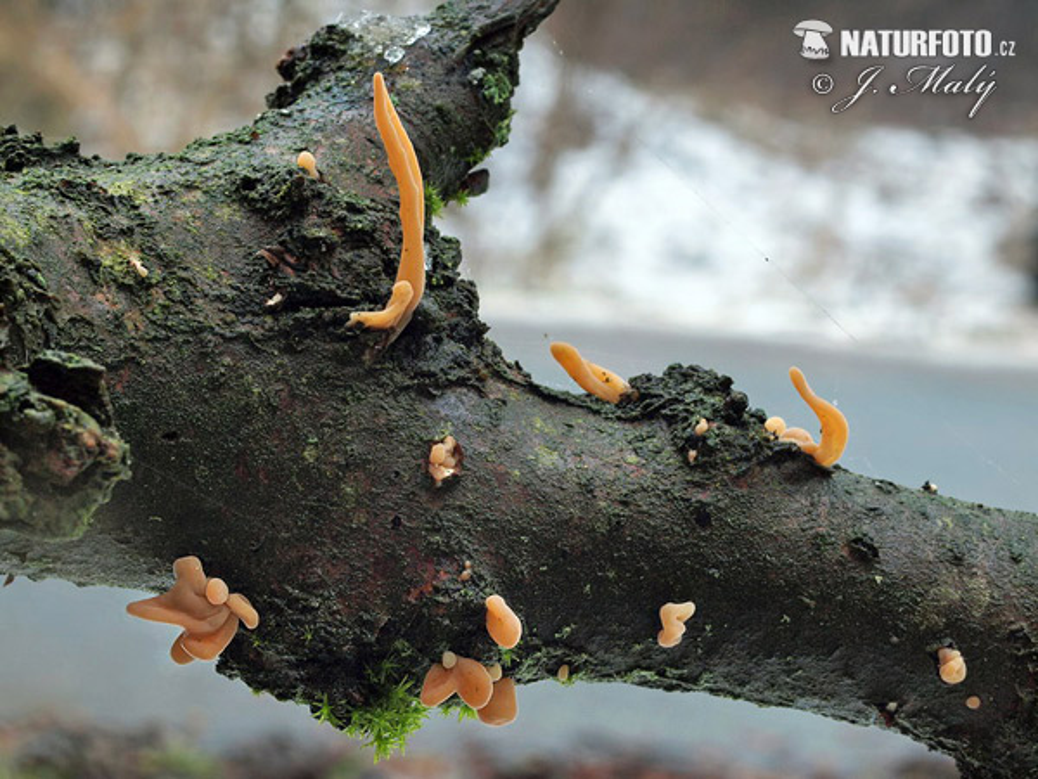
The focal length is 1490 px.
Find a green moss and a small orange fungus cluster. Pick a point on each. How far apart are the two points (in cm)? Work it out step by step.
Green moss: pixel (379, 710), depth ≈ 17.5 cm
Small orange fungus cluster: pixel (409, 222), depth ≈ 16.3 cm
Difference across the image ≈ 5.6 cm
Depth difference = 17.5 − 16.3 = 1.2 cm
Total distance = √(difference across the image² + depth difference²) = √(5.6² + 1.2²) = 5.7 cm
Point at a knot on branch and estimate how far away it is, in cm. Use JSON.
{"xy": [701, 414], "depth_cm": 17.7}
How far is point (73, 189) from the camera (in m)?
0.162
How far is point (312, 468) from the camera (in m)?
0.162
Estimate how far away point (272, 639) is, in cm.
16.7
